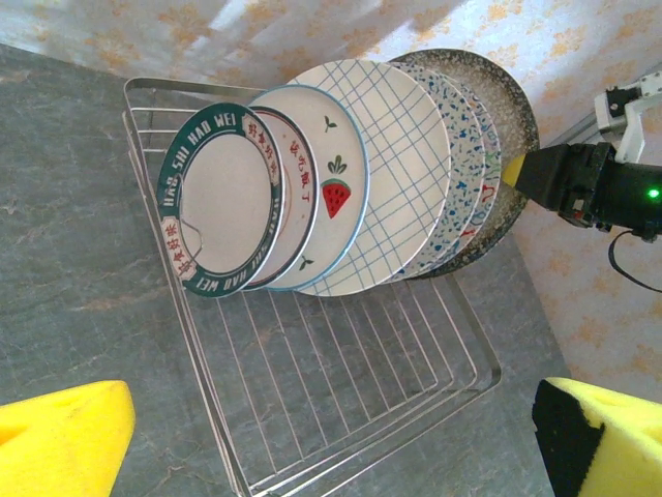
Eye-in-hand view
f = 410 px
Does the spot at (517, 428) or the spot at (356, 368) sit farther from the camera? Answer in a sentence. Answer: Given the spot at (517, 428) and the spot at (356, 368), the farther one from the lens is the spot at (517, 428).
What's the range from the camera to the spot at (270, 301)? Answer in a sentence. Answer: Relative to the camera, the spot at (270, 301) sits at a depth of 47.3 centimeters.
the depth at the spot at (356, 210)? Answer in a sentence. Answer: Looking through the camera, the spot at (356, 210) is about 36.5 centimeters away.
